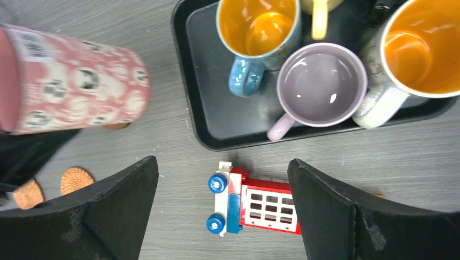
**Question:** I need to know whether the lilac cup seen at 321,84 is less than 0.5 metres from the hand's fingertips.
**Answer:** Yes.

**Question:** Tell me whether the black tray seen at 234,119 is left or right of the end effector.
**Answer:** The answer is right.

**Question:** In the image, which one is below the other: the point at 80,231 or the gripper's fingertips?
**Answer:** In the image, the point at 80,231 is below the gripper's fingertips.

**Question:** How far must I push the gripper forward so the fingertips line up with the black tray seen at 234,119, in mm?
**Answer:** 176 millimetres from the fingertips.

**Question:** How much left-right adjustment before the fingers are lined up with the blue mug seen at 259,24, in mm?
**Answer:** 51 millimetres right, roughly.

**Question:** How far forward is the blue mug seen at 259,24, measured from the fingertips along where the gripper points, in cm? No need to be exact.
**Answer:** Estimated 26 centimetres.

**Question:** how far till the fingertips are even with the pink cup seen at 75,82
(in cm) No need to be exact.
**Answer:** 7 centimetres forward.

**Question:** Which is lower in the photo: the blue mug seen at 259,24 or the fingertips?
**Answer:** The fingertips are lower in the photo.

